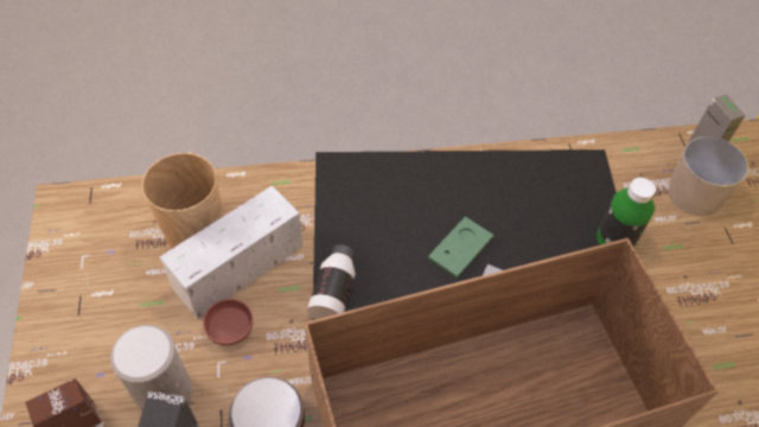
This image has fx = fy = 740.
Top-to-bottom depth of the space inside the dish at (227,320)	1.4 cm
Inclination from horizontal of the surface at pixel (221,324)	0°
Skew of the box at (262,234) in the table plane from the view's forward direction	47°
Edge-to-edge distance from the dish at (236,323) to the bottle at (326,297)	6.8 cm
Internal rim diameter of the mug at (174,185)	8.8 cm
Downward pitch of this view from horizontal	55°
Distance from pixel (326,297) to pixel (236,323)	12.3 cm
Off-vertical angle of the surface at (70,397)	90°
